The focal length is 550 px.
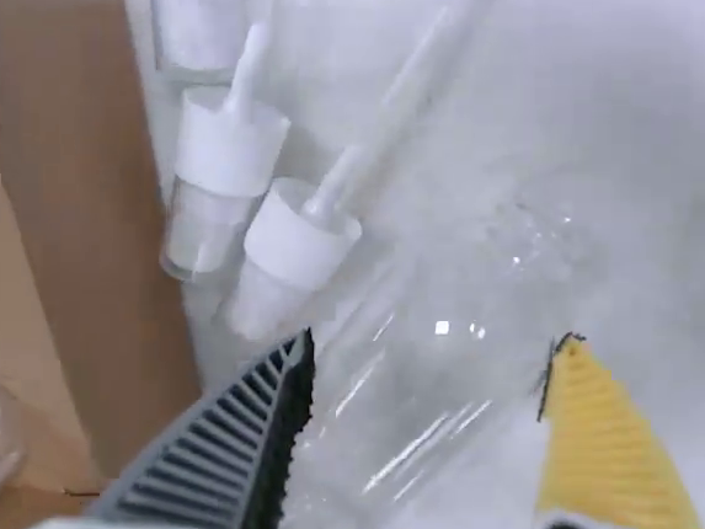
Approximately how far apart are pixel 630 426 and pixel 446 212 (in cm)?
7.8

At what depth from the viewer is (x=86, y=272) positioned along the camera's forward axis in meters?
0.15

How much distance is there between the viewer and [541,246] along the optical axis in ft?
0.50

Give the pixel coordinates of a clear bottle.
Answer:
[442, 386]

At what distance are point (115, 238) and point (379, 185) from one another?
7.7cm

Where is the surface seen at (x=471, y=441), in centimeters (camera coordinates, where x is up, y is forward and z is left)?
(-5.8, 18.3, -3.9)

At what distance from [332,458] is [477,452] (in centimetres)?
5.1

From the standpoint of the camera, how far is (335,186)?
0.517 feet

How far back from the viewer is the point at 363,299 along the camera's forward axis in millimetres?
173

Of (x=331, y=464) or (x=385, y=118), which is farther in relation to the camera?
(x=331, y=464)

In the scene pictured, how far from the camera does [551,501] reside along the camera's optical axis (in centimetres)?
8.3

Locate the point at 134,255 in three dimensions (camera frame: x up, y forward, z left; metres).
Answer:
(0.003, 0.168, 0.065)

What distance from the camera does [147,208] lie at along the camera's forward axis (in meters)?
0.17

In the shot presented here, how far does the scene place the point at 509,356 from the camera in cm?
16.8

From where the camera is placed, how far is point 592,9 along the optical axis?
12.9 centimetres

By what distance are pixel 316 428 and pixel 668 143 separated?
14.0 cm
